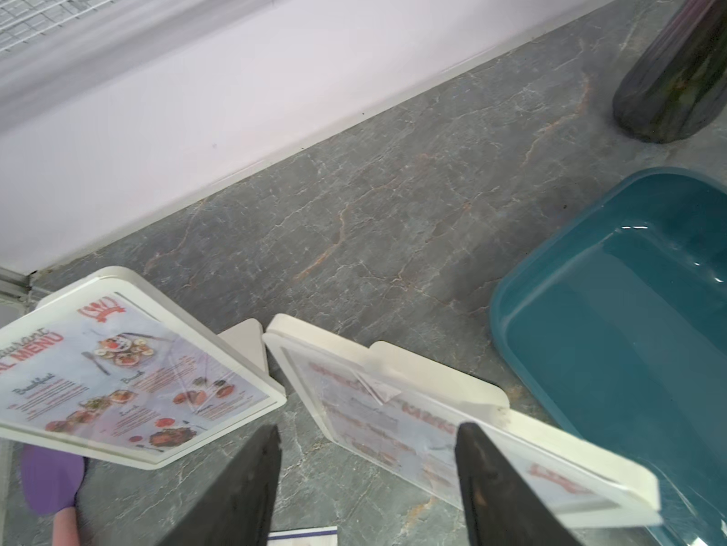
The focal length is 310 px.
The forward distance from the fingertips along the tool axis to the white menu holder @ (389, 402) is 42 mm.
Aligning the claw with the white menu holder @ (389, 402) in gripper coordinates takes 14 mm to the right and 32 mm down.
